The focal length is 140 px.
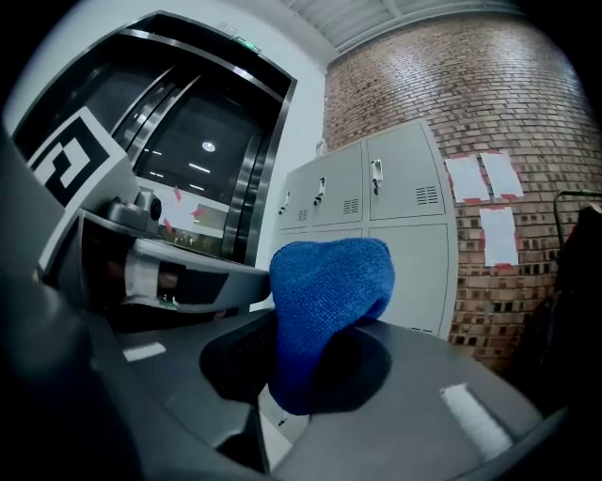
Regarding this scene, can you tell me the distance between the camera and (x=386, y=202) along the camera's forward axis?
0.472m

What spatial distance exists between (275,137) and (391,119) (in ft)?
3.352

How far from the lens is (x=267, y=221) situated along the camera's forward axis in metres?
0.927

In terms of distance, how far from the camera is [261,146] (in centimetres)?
106.3

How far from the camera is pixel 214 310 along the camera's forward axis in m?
0.073

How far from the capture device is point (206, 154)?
2.740ft

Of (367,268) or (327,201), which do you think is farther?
(327,201)

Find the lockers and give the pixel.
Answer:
(376, 217)

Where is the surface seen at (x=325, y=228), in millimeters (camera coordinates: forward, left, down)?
(651, -117, -42)

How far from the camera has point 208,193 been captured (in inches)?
33.73

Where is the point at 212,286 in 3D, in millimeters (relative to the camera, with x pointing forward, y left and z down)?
(70, 49, 27)

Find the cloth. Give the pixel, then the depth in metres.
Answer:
[324,309], 0.066 metres

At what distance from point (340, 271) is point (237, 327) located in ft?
0.199

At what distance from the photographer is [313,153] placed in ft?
4.370

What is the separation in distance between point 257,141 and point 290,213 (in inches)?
32.40

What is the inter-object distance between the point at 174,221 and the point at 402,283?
1175 mm

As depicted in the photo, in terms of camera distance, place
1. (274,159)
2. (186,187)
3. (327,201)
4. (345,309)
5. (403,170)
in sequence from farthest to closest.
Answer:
(274,159) → (186,187) → (327,201) → (403,170) → (345,309)

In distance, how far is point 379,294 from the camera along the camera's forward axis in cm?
6.6

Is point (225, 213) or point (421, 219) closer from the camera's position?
point (421, 219)
